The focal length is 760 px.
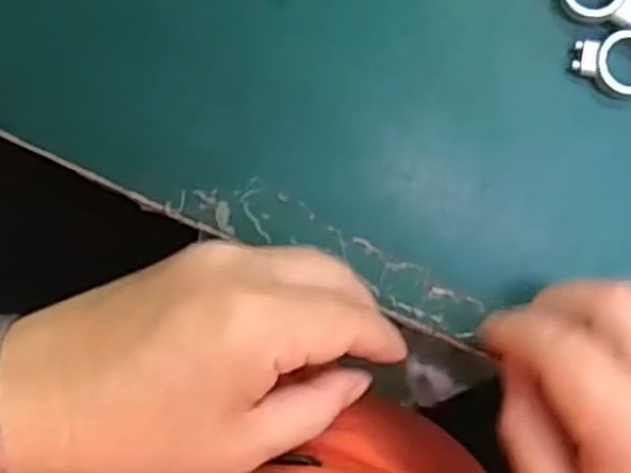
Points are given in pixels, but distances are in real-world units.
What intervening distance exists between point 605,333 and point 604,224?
7.1 centimetres

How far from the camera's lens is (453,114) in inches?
11.63

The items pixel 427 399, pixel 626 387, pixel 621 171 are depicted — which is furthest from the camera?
pixel 427 399

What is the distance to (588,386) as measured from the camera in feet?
0.724

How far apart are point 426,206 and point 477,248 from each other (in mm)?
26

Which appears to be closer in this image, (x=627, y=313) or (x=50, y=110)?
(x=627, y=313)

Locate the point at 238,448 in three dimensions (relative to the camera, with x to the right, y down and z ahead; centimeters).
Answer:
(-2.1, 6.3, 24.2)

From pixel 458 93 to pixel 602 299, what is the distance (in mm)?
103

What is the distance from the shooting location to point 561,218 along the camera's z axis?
29.2 cm

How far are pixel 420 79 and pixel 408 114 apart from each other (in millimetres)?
15

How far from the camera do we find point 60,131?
303 mm

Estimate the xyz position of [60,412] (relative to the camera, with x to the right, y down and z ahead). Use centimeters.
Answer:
(-6.7, 4.7, 22.8)

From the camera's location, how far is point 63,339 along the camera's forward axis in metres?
0.236

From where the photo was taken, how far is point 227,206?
295mm

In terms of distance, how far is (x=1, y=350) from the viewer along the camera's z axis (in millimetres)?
236

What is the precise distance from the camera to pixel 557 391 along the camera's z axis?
228mm

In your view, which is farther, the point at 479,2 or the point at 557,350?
the point at 479,2

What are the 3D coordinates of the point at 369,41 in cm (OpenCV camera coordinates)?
(2.1, -7.5, 29.3)

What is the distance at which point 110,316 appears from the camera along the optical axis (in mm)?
238

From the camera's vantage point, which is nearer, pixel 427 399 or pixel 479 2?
pixel 479 2

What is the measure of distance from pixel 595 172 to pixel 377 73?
95 millimetres

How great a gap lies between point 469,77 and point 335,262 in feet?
0.308

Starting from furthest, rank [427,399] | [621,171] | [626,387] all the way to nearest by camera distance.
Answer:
[427,399], [621,171], [626,387]
